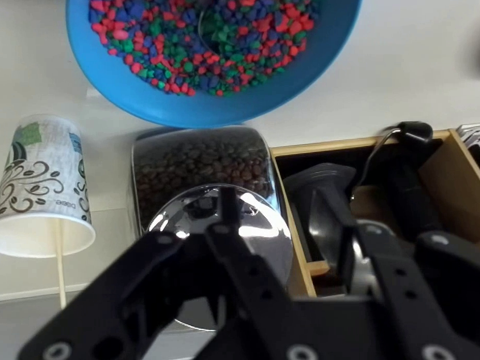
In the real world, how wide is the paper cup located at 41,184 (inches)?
3.0 in
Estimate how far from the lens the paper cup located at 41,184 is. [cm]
31.8 cm
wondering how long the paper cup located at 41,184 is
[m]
0.132 m
